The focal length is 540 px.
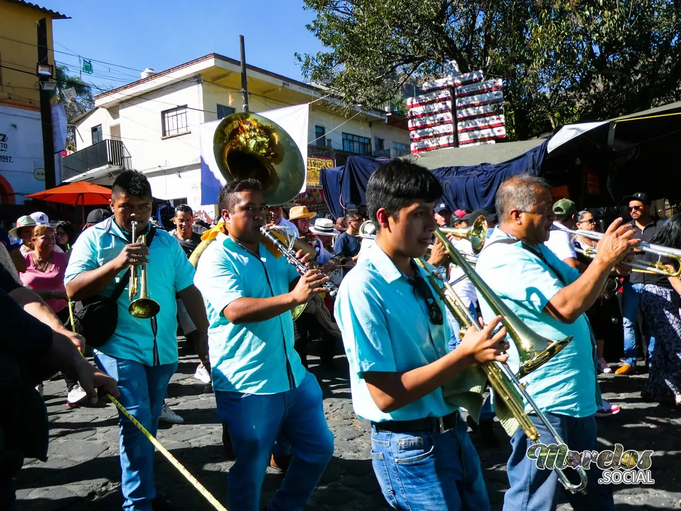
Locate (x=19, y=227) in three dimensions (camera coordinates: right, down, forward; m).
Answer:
(-4.13, -0.36, 7.02)

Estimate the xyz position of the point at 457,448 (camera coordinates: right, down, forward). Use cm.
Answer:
(44, 73, 206)

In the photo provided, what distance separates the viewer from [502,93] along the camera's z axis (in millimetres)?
12344

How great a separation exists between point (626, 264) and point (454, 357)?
2.33 metres

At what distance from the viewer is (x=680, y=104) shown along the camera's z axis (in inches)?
297

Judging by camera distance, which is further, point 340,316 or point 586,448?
point 586,448

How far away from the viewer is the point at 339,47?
51.0 feet

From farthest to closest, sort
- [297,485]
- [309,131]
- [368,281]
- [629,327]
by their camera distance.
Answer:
[309,131] → [629,327] → [297,485] → [368,281]

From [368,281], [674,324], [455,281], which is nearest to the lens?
[368,281]

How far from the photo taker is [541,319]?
8.50 ft

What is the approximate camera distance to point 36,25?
1842cm

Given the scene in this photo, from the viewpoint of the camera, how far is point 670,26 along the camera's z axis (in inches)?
475

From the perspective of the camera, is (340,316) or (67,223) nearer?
(340,316)

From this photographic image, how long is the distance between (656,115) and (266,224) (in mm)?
6518

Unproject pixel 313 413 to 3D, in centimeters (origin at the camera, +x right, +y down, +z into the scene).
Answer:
(-15, 88, 304)

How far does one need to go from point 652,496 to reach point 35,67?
865 inches

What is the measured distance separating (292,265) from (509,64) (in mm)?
12144

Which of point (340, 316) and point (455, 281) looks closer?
point (340, 316)

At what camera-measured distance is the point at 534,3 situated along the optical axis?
44.6ft

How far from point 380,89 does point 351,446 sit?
13.0 meters

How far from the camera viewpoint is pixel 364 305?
196 centimetres

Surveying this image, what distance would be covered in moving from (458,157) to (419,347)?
9291mm

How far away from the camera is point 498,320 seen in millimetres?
1867
